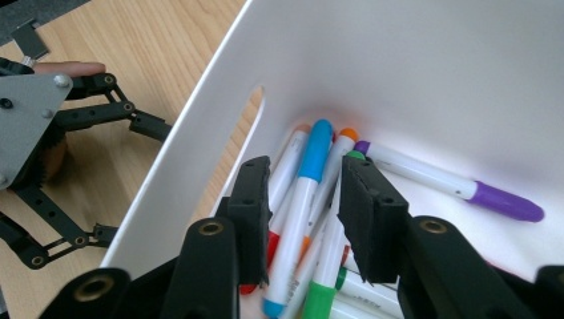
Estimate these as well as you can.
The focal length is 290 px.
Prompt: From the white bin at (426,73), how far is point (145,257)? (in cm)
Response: 15.3 centimeters

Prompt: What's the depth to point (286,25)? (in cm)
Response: 12.1 centimeters

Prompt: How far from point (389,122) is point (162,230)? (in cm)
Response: 17.1 centimeters

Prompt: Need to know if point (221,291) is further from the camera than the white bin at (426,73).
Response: Nope

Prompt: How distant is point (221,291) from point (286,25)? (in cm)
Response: 10.7 centimeters

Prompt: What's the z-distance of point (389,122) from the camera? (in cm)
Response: 20.9 centimeters

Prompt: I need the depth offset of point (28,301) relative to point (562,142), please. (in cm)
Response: 5.7 centimeters

